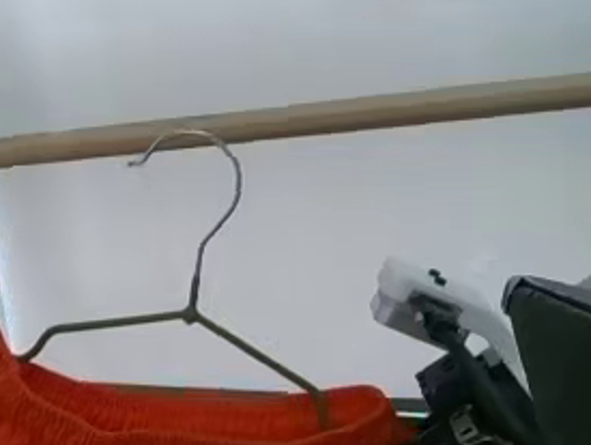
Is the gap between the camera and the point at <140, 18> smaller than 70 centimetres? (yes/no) No
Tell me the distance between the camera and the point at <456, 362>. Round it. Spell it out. Thirty-eight centimetres
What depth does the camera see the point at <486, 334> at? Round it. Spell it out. Thirty-nine centimetres
